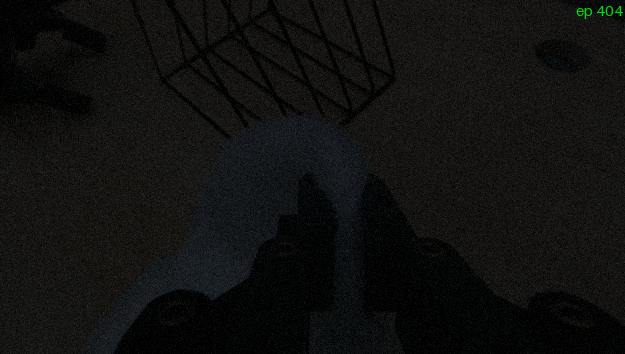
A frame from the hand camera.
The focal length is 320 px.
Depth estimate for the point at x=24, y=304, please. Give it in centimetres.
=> 23.6
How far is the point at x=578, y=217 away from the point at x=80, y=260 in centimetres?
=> 38.3
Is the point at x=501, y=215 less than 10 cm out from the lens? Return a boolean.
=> false
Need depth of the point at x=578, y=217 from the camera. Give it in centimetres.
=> 23.8
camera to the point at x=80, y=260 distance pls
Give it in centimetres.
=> 25.0
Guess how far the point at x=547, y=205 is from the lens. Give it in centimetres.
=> 24.4
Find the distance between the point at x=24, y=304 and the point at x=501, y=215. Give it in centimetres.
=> 36.3
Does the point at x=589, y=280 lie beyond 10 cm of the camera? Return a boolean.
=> true
